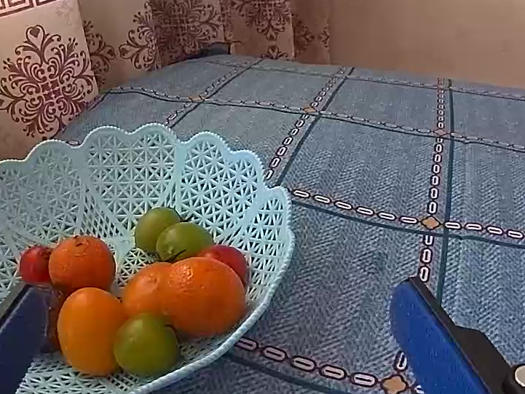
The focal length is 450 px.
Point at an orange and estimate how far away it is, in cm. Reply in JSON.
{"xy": [204, 290], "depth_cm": 18.5}
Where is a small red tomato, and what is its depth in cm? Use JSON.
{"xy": [33, 261], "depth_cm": 25.0}
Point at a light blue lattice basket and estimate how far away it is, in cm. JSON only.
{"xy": [95, 186], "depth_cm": 31.3}
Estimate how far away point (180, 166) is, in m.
0.305
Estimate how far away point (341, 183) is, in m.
0.324
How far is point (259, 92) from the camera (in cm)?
48.0
